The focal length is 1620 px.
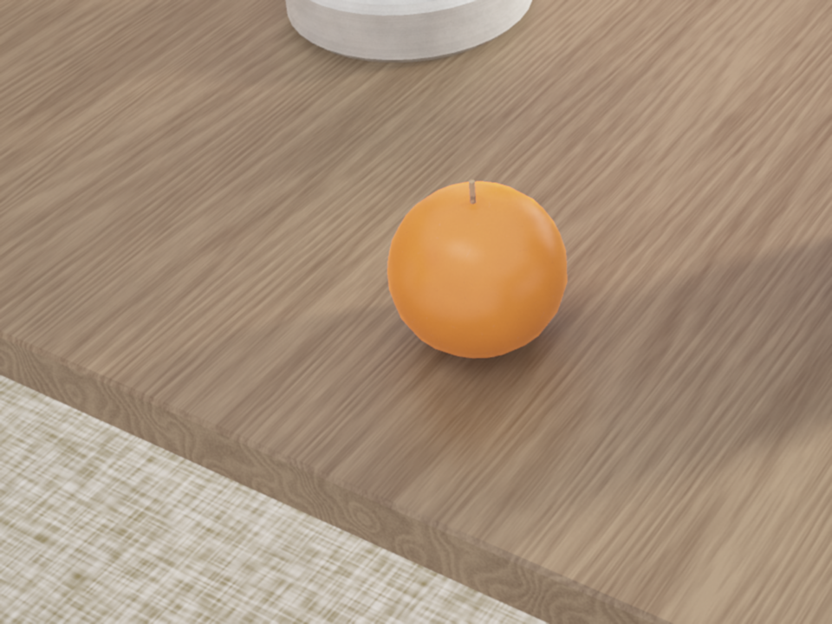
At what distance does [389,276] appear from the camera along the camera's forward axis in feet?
2.195

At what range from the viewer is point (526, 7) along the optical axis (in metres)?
0.905

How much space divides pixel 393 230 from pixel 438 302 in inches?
4.81

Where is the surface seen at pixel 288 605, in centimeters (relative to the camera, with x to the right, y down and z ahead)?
(-13.1, 30.0, 165.7)

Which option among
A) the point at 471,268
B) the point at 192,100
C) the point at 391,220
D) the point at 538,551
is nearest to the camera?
the point at 538,551

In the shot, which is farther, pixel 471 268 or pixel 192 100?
pixel 192 100

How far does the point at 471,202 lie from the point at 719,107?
0.223 meters

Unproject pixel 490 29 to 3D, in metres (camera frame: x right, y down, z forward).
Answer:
(0.040, -0.154, 0.881)

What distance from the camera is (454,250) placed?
25.26 inches

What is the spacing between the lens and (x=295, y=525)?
1743 millimetres

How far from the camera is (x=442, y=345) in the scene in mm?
662

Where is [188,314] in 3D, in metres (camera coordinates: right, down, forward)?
(-0.101, 0.001, 0.723)

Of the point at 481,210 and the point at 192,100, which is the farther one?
the point at 192,100

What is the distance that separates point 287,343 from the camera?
2.304ft

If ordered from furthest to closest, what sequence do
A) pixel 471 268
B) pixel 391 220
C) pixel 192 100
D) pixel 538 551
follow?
1. pixel 192 100
2. pixel 391 220
3. pixel 471 268
4. pixel 538 551

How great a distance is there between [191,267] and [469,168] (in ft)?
0.482

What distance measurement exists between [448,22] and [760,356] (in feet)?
0.942

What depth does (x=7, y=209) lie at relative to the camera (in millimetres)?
798

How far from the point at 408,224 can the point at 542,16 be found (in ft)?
0.948

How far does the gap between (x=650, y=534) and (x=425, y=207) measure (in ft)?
0.531

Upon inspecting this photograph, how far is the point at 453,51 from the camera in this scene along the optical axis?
2.876ft

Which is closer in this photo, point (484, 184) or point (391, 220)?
point (484, 184)

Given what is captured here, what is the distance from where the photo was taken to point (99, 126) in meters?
0.852
